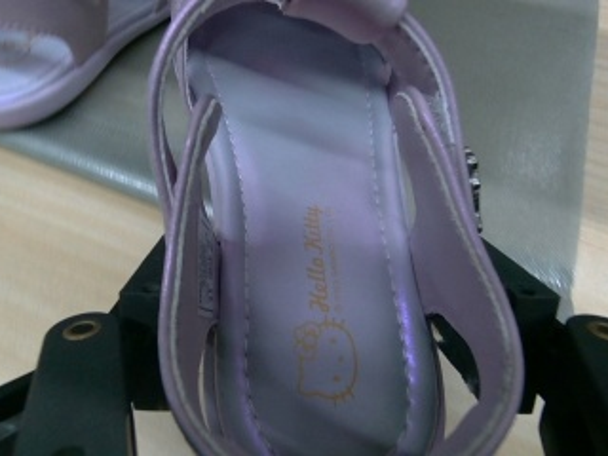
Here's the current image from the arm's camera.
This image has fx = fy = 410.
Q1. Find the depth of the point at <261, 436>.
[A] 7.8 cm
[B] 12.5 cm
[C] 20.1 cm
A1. [A]

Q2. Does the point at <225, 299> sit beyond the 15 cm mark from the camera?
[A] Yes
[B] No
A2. [B]

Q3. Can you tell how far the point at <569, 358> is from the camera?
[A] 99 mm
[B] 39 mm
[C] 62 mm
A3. [C]

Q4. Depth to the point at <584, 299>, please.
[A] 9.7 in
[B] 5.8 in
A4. [B]

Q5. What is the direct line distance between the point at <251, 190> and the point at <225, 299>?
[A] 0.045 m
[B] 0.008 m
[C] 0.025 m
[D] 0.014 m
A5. [C]

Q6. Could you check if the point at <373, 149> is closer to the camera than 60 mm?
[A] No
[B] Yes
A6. [A]

